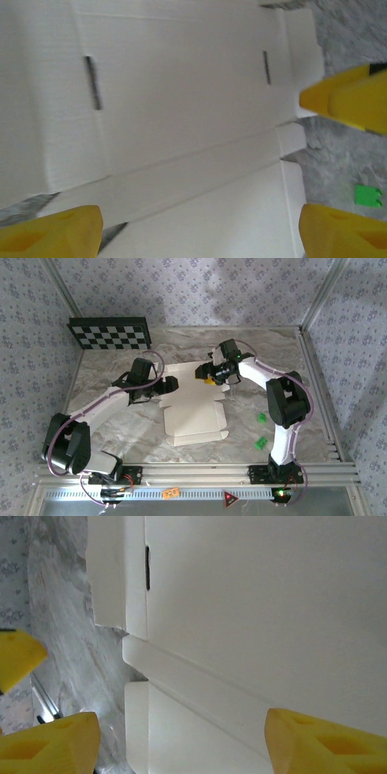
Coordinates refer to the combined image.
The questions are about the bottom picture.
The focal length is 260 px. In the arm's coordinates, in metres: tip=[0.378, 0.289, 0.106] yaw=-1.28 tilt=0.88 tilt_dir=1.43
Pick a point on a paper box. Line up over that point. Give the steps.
Paper box: pixel (264, 586)
Going straight down, the gripper lands at: (288, 672)
Error right in the image ≈ -0.015 m
Error up in the image ≈ 0.050 m
Image right, in the arm's axes = (cos(yaw), sin(yaw)) = (cos(-1.28), sin(-1.28)) = (0.287, -0.958)
Image up, in the arm's axes = (-sin(yaw), cos(yaw)) = (0.958, 0.287)
Move = error right × image right + error up × image up = -0.015 × (0.287, -0.958) + 0.050 × (0.958, 0.287) = (0.044, 0.029) m
Goal = tip + move = (0.378, 0.289) + (0.044, 0.029) = (0.422, 0.318) m
Distance to move = √(0.044² + 0.029²) = 0.053 m
Lined up already (within 0.02 m)? 0.053 ≥ 0.02, so no
